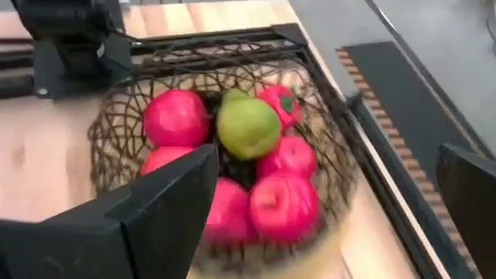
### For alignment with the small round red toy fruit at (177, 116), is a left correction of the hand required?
Yes

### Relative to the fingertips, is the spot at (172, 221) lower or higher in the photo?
The spot at (172, 221) is lower in the photo.

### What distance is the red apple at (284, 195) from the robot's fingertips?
The straight-line distance between the gripper tips and the red apple at (284, 195) is 236 millimetres.

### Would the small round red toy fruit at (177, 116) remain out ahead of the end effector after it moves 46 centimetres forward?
No

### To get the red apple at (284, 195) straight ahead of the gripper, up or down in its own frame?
To aim directly at the red apple at (284, 195), the end effector must shift, in its own frame, down.

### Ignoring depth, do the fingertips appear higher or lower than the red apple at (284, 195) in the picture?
The fingertips are higher in the picture.

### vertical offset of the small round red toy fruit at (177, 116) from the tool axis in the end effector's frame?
The gripper's vertical error to the small round red toy fruit at (177, 116), expressed in its own frame, is 96 millimetres down.

